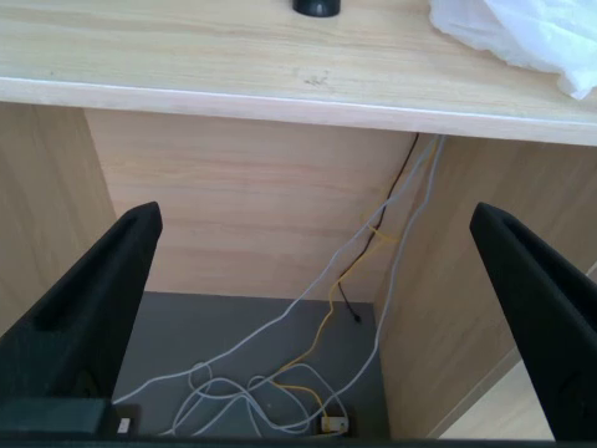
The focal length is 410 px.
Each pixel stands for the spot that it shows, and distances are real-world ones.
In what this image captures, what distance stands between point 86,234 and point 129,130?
0.815 feet

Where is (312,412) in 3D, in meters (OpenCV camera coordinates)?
(0.036, 0.503, 1.074)

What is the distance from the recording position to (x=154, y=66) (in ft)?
1.025

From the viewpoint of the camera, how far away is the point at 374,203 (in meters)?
1.012

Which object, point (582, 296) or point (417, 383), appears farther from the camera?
point (417, 383)

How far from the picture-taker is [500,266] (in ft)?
0.388

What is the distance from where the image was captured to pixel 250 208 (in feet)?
3.366

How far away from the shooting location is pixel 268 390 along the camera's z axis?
3.599ft

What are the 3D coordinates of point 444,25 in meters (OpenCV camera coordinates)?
(0.142, -0.193, 0.402)

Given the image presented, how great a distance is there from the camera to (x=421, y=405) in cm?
88.9

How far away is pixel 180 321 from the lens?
118.5 cm

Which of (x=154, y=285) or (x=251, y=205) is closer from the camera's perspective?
(x=251, y=205)

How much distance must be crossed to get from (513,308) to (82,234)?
0.914 m

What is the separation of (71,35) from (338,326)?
105.3 cm

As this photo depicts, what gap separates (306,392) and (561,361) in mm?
1102

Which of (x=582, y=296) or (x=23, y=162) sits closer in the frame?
(x=582, y=296)

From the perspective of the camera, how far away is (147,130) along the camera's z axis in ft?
2.844

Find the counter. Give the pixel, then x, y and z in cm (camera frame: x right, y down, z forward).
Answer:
(315, 102), at (1.2, -8.7, 29.6)
